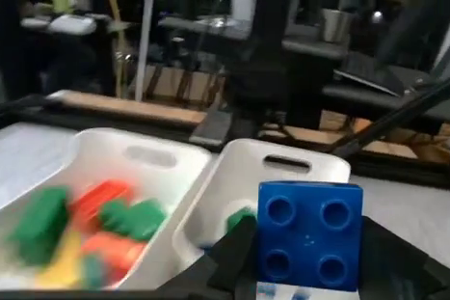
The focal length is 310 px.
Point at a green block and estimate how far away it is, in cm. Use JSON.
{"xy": [38, 231], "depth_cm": 21.8}
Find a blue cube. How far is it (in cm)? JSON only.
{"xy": [309, 211], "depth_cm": 9.3}
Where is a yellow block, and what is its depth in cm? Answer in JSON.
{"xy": [61, 275], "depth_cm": 22.6}
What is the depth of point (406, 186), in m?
0.501
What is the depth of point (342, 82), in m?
0.750
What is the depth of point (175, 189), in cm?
34.6
